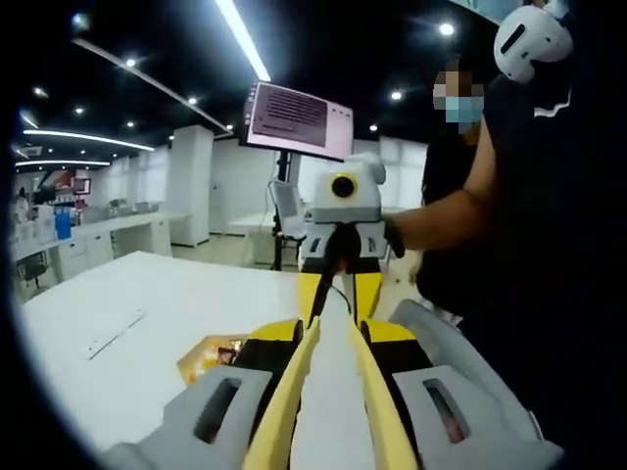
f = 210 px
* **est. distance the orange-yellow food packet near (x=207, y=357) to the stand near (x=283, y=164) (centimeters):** 91.6
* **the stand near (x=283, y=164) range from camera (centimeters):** 100.0
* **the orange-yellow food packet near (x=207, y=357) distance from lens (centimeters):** 29.5
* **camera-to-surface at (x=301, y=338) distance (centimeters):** 8.9
